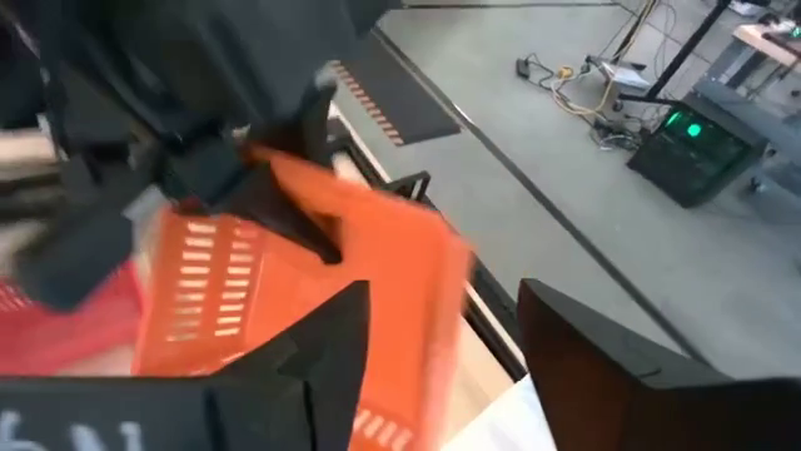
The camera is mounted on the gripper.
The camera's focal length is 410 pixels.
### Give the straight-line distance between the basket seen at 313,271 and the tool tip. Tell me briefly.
roughly 13.4 cm

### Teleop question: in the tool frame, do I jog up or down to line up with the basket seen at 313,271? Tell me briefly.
It's down in the gripper's frame.

